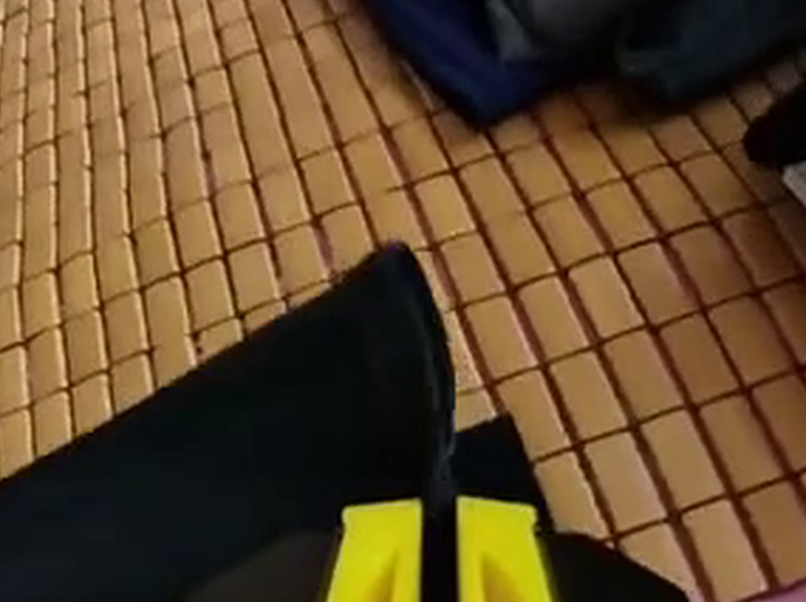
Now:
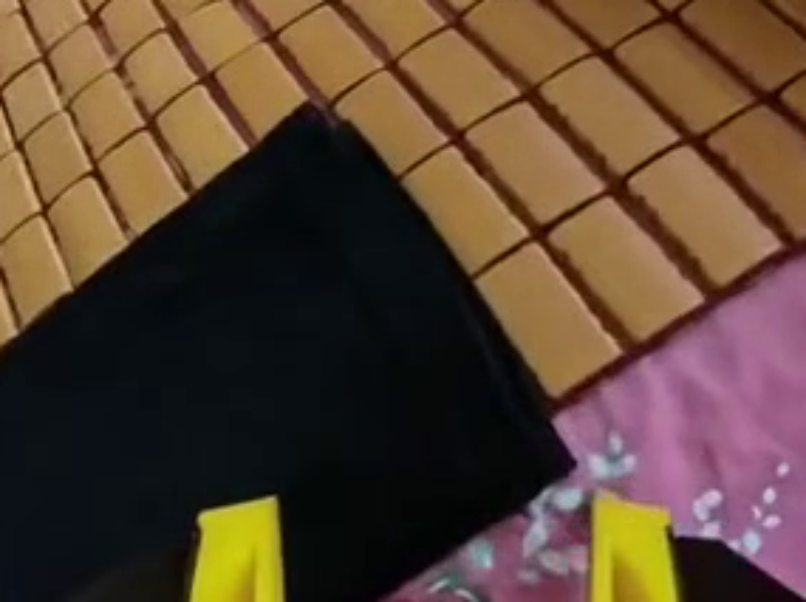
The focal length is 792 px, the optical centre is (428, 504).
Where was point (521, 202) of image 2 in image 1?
[609, 510]
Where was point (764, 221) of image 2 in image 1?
[761, 567]
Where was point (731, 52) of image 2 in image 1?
[778, 432]
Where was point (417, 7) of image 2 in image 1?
[571, 323]
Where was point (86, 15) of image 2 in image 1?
[310, 215]
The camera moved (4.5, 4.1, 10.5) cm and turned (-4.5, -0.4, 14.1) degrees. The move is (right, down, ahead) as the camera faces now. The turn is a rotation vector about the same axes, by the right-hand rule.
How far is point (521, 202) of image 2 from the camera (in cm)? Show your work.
Same point in image 1: (609, 510)
Lens distortion: too large to triangulate
Depth ≈ 20.2 cm
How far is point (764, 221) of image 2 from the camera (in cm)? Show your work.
Same point in image 1: (761, 567)
Lens distortion: too large to triangulate
Depth ≈ 18.3 cm
